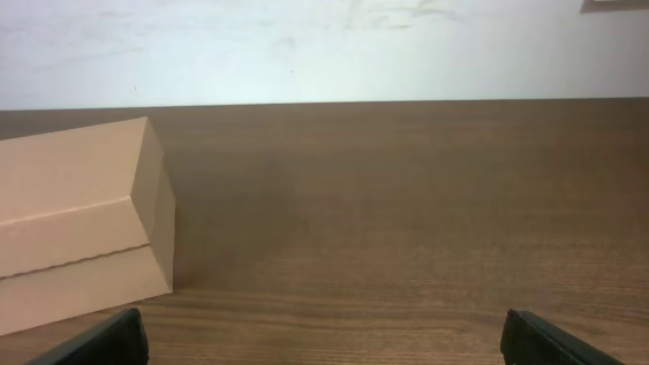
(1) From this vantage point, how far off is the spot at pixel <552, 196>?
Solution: 391 mm
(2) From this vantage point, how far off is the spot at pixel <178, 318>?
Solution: 287 mm
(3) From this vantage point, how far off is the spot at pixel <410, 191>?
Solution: 408 mm
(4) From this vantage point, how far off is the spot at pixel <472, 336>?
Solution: 262 mm
